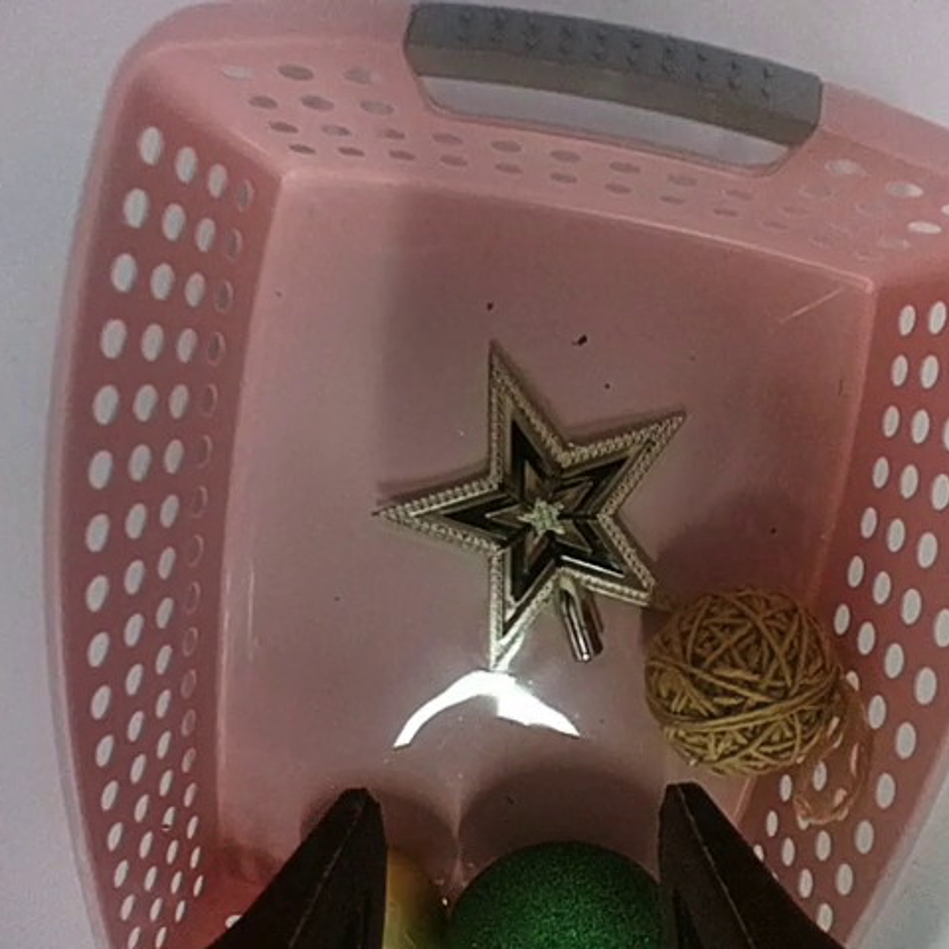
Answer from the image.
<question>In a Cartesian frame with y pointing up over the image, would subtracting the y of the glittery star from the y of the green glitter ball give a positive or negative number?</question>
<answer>negative</answer>
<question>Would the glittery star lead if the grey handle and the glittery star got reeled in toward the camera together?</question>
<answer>no</answer>
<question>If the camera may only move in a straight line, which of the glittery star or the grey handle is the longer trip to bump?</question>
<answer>the glittery star</answer>
